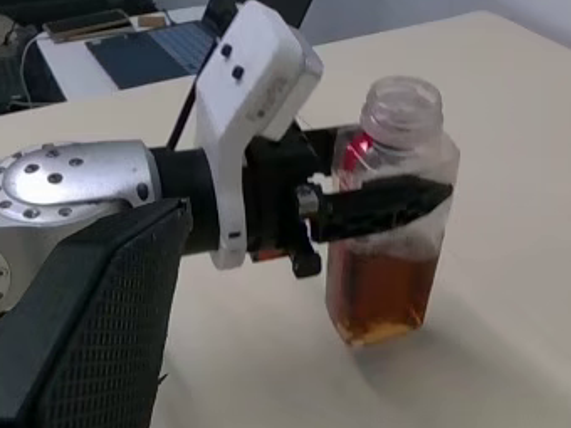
Prompt: how far away is the spot at (x=172, y=17) from the spot at (x=242, y=94)
In cm, please. No need to be exact.
Response: 101cm

Prompt: Estimate, in the real 3D scene, the distance from the spot at (x=316, y=375) to the spot at (x=460, y=401). In cm, please. No need to be exact.
Response: 8cm

Prompt: I'd like the distance from the camera to the spot at (x=101, y=296). In cm, please. No need to be exact.
Response: 7cm

Prompt: Tell me how far into the scene the spot at (x=316, y=375) sits, measured from the camera. In cm, please. No need to be exact.
Response: 39cm

Prompt: What's the distance from my viewpoint to the spot at (x=242, y=94) in cm? No need to be exact.
Response: 25cm

Prompt: Which sits closer to the camera, the spot at (x=460, y=401) or the spot at (x=81, y=76), in this frame?
Response: the spot at (x=460, y=401)

Prompt: Say the depth of the spot at (x=172, y=17). In cm, please. No need to be exact.
Response: 119cm

